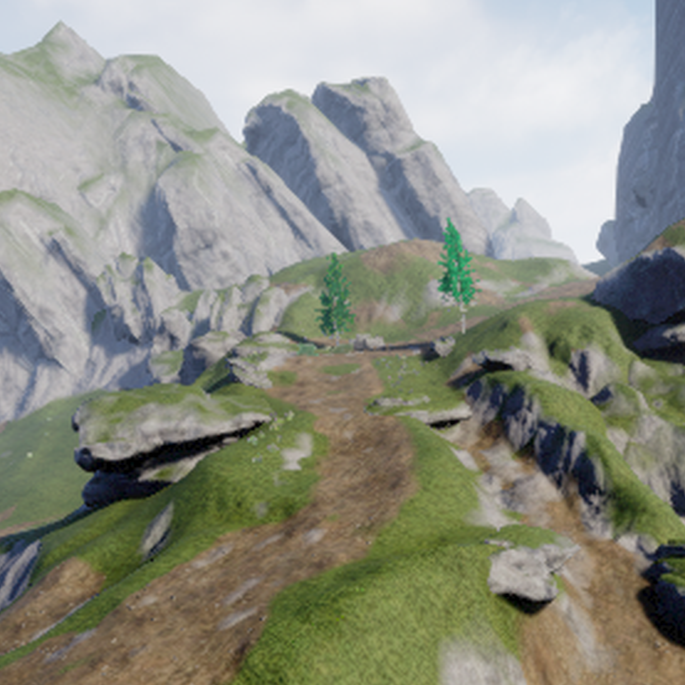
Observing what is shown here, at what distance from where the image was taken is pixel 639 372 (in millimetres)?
63829

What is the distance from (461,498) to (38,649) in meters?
22.4

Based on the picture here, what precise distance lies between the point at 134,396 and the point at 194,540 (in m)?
20.9

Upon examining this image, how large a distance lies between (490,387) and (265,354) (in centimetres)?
2342

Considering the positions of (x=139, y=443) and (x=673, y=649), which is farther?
(x=139, y=443)

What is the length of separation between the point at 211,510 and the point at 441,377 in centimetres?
2842

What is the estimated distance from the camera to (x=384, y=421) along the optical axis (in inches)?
2208

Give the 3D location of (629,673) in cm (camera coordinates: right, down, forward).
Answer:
(1320, 1523, 3301)

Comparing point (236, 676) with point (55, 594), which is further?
point (55, 594)

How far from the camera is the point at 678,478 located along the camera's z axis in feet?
176

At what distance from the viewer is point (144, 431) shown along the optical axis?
190 ft

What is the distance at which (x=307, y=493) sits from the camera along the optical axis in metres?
46.1

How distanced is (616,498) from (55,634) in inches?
1213

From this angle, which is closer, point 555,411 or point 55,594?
point 55,594

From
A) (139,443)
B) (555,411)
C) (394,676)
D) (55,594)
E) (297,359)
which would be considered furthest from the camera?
(297,359)

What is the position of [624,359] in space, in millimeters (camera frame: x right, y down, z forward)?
(23904, 1535, 65326)

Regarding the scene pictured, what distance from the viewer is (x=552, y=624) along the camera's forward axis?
33918 mm

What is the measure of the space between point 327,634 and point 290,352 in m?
48.7

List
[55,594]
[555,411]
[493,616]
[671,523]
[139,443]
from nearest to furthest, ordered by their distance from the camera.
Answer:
[493,616]
[671,523]
[55,594]
[555,411]
[139,443]

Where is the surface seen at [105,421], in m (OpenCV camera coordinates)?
(-16.43, 6.15, 59.20)

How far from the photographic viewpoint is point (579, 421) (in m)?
54.3

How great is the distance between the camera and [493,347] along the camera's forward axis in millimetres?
69353

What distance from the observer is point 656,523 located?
41.4 meters
